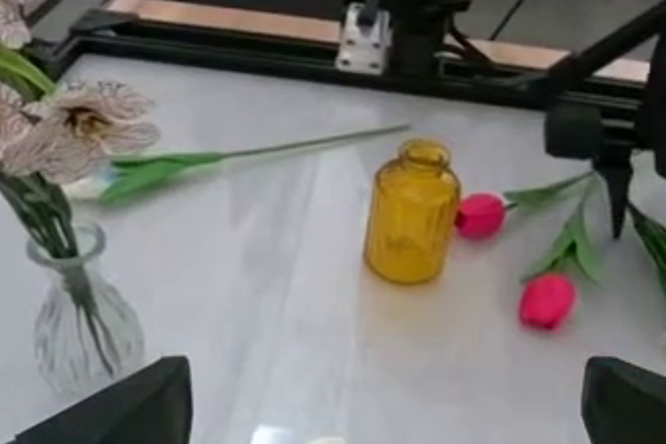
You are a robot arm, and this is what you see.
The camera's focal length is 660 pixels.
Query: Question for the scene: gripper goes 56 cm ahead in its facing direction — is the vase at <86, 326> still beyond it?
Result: no
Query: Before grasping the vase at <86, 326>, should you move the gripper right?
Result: no
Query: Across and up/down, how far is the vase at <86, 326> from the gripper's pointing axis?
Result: 14.2 cm to the left / 8.7 cm down
